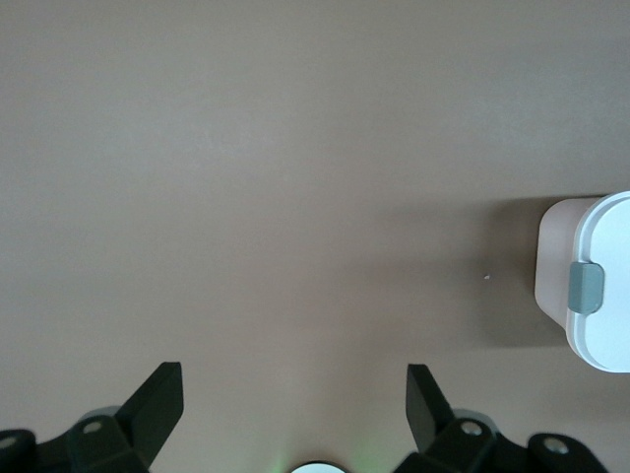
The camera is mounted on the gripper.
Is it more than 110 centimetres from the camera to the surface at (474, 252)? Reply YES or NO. NO.
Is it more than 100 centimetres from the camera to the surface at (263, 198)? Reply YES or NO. NO.
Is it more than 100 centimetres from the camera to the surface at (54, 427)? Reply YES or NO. NO.
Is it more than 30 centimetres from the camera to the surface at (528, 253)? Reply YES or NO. YES.
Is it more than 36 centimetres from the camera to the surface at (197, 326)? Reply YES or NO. YES.
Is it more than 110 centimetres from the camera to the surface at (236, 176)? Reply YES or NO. NO.
